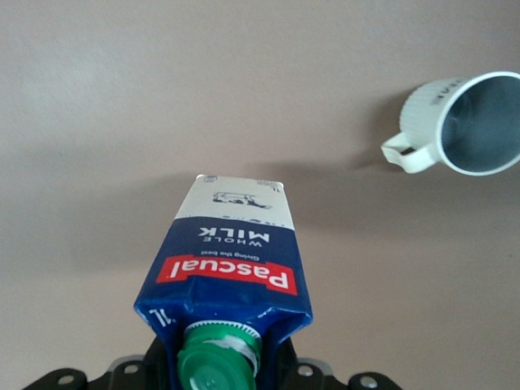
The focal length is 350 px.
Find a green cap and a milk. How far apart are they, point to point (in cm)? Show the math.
Green cap: at (219, 385), depth ≈ 12.3 cm
Milk: at (231, 262), depth ≈ 15.6 cm
Difference in the image plane ≈ 3.9 cm
Depth difference = 15.6 - 12.3 = 3.3 cm
Distance = sqrt(difference in the image plane^2 + depth difference^2) = sqrt(3.9^2 + 3.3^2) = 5.1 cm
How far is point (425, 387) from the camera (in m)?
0.503
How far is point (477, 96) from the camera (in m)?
0.345
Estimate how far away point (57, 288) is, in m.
0.474
